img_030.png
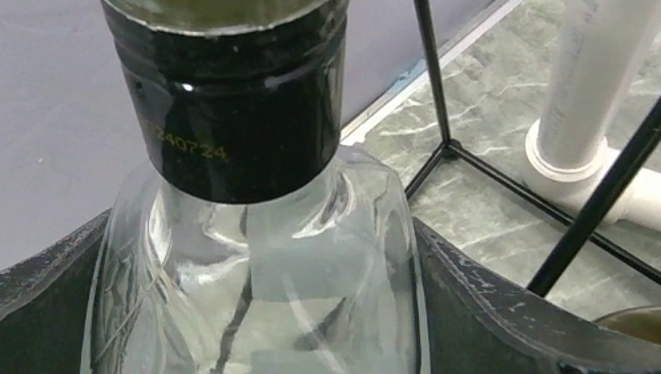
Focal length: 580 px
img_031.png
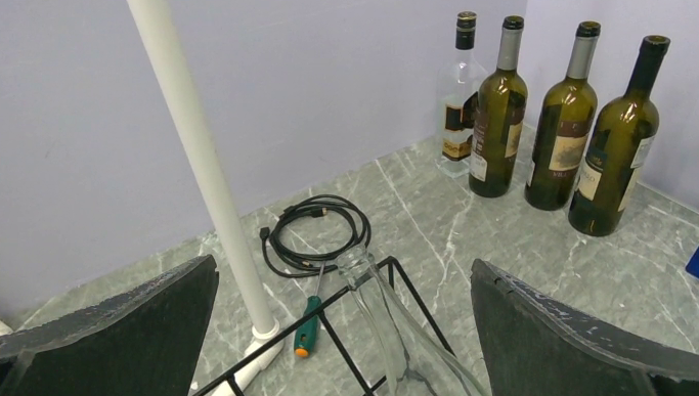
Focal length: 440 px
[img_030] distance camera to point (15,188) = 23 cm
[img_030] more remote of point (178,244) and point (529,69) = Point (529,69)
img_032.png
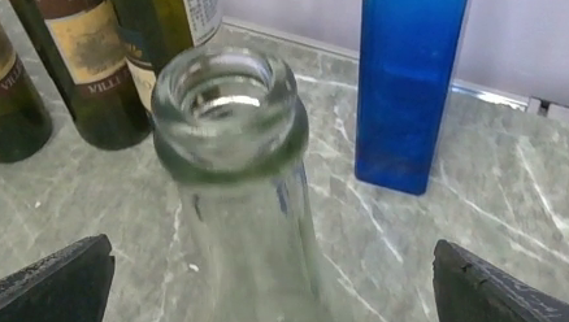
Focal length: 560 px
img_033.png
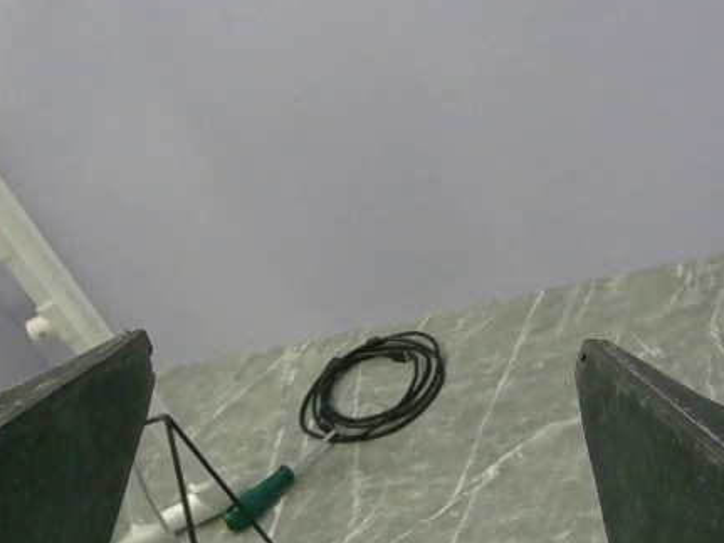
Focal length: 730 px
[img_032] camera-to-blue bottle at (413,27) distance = 33 cm
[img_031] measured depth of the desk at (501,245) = 68 cm
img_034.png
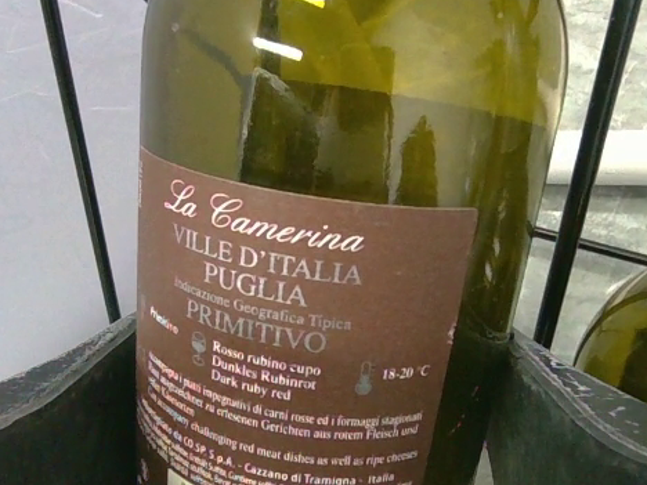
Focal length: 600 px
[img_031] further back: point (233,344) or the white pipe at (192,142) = Point (233,344)
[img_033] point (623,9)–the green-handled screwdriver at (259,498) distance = 62 cm
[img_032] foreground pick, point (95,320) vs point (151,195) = Point (95,320)
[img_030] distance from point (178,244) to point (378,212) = 4 cm
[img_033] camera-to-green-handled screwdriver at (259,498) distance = 77 cm
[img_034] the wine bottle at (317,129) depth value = 9 cm
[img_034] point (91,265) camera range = 35 cm
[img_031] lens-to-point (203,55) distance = 63 cm
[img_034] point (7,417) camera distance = 8 cm
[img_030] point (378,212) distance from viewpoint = 12 cm
